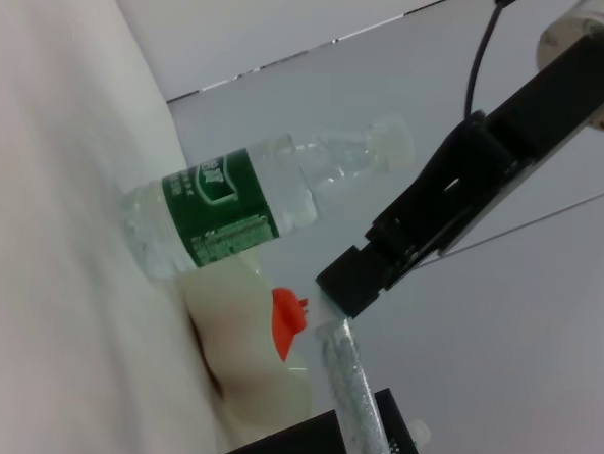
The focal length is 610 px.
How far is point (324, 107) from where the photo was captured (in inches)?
34.13

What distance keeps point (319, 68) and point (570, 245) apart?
43.4cm

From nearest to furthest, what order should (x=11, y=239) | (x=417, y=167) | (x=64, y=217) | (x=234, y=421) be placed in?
1. (x=11, y=239)
2. (x=64, y=217)
3. (x=234, y=421)
4. (x=417, y=167)

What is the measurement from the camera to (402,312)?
0.682 metres

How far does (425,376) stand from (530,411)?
0.341 feet

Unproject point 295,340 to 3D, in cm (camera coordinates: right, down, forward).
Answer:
(-0.7, 12.6, 68.8)

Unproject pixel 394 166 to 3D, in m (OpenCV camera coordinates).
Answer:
(0.057, -0.037, 0.379)

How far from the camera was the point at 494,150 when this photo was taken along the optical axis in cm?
25.8

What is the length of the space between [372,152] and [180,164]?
455 millimetres

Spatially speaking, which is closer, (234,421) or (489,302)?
(234,421)

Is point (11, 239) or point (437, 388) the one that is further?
point (437, 388)

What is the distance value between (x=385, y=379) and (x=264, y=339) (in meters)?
0.283

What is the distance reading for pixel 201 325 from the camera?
1.414ft

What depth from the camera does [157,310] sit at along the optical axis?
36.1cm

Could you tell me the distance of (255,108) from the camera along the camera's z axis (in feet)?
2.920

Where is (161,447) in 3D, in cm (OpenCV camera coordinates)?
(-6.1, 9.6, 27.4)

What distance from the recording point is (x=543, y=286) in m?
0.669

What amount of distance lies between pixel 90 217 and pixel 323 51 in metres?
0.692

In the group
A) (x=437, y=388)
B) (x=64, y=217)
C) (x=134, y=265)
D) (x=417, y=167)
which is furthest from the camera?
(x=417, y=167)

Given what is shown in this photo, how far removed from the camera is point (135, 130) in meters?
0.544

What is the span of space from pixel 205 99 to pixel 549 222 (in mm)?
510

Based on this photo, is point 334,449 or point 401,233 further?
point 334,449

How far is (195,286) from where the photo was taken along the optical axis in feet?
1.433
